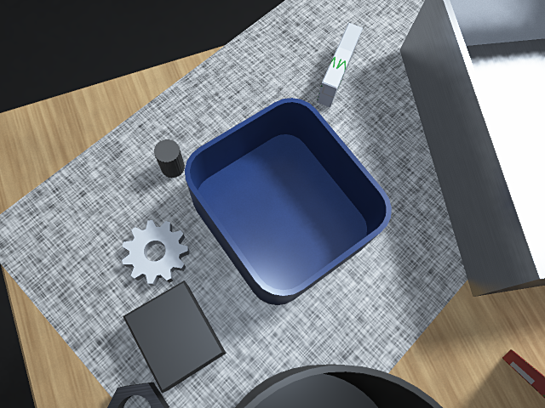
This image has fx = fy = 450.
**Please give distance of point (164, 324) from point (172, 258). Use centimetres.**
4.7

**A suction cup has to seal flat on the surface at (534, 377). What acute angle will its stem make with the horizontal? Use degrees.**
0

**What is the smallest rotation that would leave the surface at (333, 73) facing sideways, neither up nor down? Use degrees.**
90

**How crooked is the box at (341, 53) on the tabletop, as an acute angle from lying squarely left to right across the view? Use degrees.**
68

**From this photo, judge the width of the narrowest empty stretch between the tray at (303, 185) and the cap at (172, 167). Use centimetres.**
1.4

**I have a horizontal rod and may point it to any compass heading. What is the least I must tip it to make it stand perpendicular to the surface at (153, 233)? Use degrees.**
90

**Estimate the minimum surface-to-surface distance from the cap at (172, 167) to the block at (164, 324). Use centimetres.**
8.2

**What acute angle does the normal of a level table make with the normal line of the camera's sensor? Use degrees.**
19

